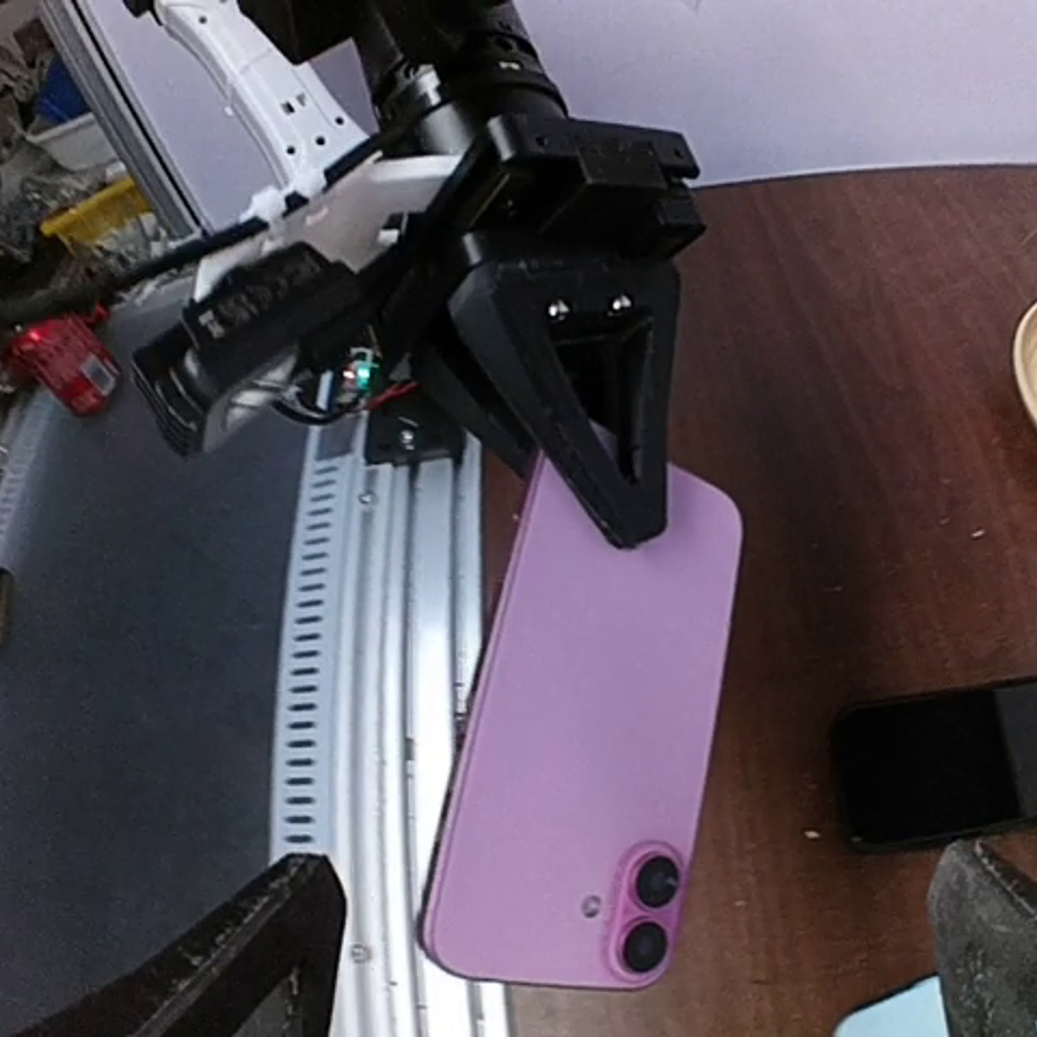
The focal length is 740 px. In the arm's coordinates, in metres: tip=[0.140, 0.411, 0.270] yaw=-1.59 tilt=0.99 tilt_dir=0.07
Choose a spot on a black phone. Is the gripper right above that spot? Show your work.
Black phone: pixel (938, 768)
Where the gripper would land: (687, 918)
Gap right in the picture ≈ 0.113 m
Gap up in the picture ≈ 0.064 m
Picture right, in the arm's axes = (cos(yaw), sin(yaw)) = (cos(-1.59), sin(-1.59)) = (-0.019, -1.000)
Picture up, in the arm's axes = (-sin(yaw), cos(yaw)) = (1.000, -0.019)
Move = gap right × picture right + gap up × picture up = 0.113 × (-0.019, -1.000) + 0.064 × (1.000, -0.019) = (0.062, -0.114) m
New position = tip + move = (0.140, 0.411) + (0.062, -0.114) = (0.202, 0.297) m
Distance to move = √(0.062² + (-0.114)²) = 0.130 m
Lined up (within 0.02 m)? 0.130 ≥ 0.02, so no
